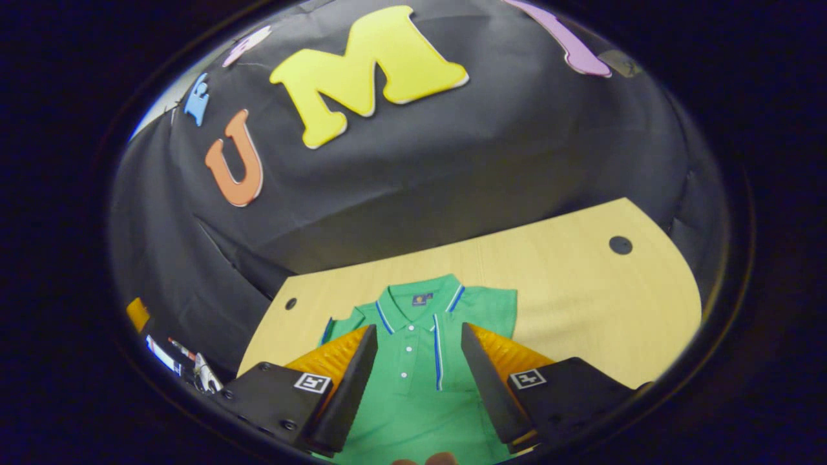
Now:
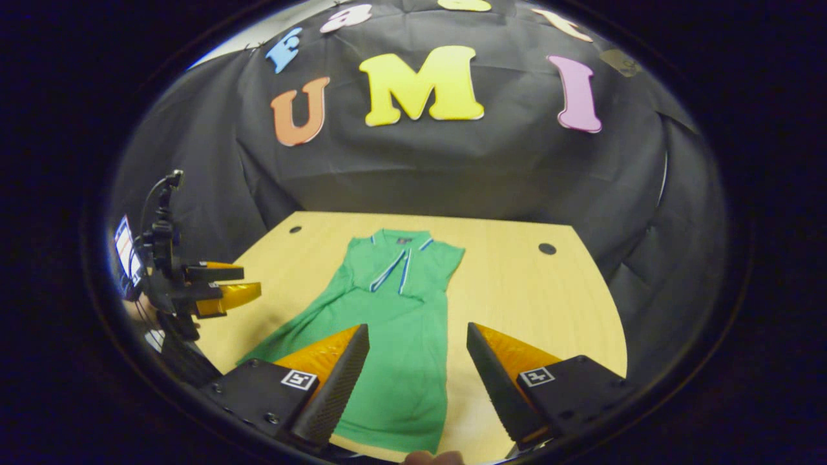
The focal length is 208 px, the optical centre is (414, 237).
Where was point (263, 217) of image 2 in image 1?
[263, 291]
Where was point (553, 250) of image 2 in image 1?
[628, 246]
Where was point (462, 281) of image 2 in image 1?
hidden
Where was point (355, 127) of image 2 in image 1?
[298, 157]
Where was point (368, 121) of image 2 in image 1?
[309, 143]
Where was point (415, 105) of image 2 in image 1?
[361, 96]
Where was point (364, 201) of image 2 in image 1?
[356, 248]
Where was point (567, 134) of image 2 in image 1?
[585, 80]
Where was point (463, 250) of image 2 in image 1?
[514, 291]
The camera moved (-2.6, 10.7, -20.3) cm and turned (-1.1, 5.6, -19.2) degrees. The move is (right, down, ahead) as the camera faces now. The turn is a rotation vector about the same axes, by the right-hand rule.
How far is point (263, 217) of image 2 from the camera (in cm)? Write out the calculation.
In image 1: (263, 291)
Lens distortion: too large to triangulate
Depth by eye ≈ 82.4 cm
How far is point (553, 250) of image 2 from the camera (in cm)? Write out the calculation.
In image 1: (628, 246)
Lens distortion: too large to triangulate
Depth by eye ≈ 47.8 cm
